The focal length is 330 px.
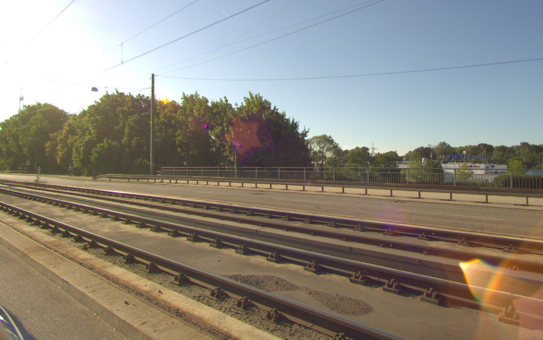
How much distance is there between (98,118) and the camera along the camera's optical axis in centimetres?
4858

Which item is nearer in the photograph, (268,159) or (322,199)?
(322,199)

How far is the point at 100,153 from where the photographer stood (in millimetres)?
44527

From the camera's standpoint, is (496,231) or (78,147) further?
(78,147)

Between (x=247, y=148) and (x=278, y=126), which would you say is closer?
(x=247, y=148)

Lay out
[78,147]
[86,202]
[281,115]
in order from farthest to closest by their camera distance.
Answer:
[78,147], [281,115], [86,202]

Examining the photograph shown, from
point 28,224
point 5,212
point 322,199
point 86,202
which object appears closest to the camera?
point 28,224

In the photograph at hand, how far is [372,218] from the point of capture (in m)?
9.29

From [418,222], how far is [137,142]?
1560 inches

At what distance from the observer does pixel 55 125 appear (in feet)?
256

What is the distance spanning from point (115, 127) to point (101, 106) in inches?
156

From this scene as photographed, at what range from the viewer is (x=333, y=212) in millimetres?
10666

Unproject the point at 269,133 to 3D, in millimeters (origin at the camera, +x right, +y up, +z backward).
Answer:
(-195, 3249, -30322)

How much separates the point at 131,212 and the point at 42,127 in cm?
8252

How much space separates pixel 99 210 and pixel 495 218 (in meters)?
11.5

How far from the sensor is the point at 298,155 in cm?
3208

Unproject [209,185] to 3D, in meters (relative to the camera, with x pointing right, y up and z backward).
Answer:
(-4.83, -1.20, -25.89)

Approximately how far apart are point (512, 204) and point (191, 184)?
22.4 metres

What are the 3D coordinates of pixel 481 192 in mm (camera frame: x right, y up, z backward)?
(8519, -872, -13271)

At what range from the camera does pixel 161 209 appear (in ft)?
33.3

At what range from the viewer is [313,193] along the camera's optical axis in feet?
60.5

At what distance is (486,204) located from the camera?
1286cm

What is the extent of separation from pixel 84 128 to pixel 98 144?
5.26m
